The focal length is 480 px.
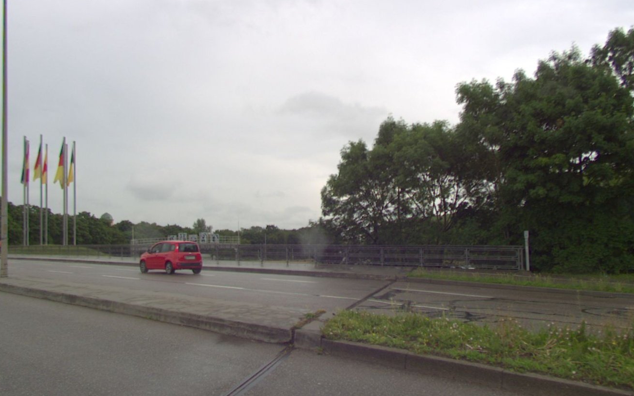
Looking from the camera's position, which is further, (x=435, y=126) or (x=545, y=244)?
(x=435, y=126)

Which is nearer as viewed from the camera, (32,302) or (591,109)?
(32,302)

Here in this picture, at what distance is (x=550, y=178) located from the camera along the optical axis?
18.9 meters

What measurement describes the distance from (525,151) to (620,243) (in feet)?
16.2

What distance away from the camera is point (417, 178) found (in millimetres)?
24238

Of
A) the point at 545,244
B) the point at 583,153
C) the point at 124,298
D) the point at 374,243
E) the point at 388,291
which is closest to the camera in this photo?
the point at 124,298

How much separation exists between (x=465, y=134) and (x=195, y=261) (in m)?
12.8

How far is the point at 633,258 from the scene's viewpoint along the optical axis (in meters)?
18.9

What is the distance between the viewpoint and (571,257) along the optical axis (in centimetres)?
1987

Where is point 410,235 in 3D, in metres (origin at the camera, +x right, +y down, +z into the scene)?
(5.26, 2.05, 27.24)

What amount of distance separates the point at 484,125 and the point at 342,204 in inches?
393

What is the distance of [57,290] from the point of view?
11.6 metres

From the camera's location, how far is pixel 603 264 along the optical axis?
63.5ft

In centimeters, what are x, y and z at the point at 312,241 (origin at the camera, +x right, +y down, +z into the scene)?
(-27, 263, 2962)

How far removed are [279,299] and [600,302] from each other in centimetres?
803

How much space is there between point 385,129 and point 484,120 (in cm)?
598

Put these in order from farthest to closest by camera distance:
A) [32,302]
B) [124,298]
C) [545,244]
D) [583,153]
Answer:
[545,244] → [583,153] → [32,302] → [124,298]

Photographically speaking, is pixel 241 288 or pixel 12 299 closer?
pixel 12 299

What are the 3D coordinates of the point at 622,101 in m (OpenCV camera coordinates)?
(11.13, -3.38, 18.08)

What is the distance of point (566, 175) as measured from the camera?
18.6 metres

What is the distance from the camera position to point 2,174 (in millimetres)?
15532

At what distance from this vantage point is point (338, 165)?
90.6ft

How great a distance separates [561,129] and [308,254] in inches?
585
